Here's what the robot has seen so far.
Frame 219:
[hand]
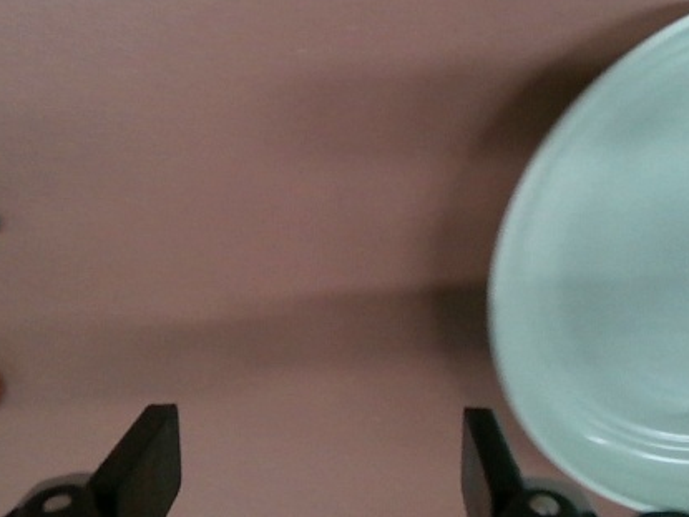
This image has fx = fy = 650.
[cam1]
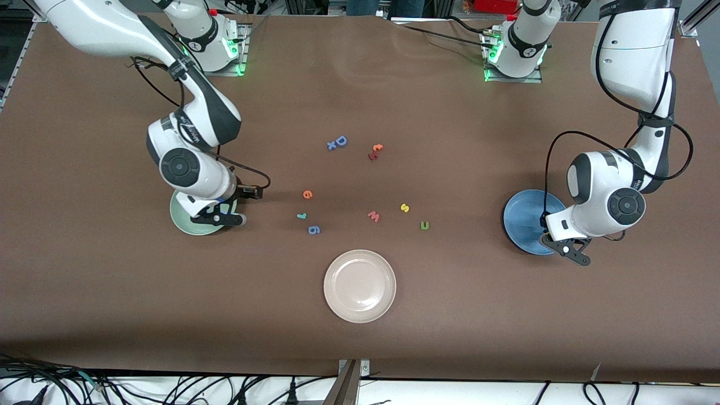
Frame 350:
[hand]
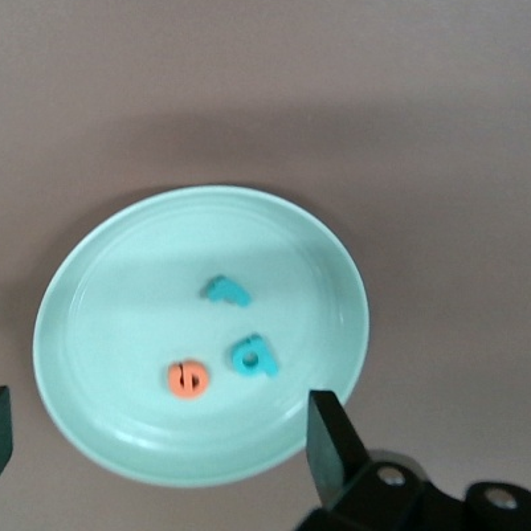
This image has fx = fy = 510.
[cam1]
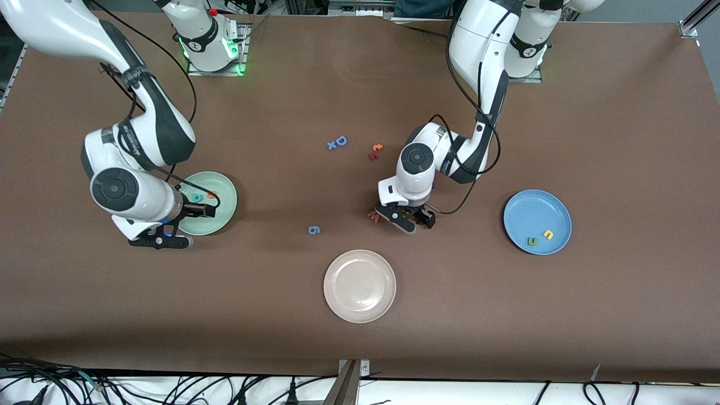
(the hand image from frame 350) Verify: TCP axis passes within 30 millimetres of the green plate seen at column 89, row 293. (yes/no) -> no
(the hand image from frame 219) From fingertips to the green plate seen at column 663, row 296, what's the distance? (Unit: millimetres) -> 146 millimetres
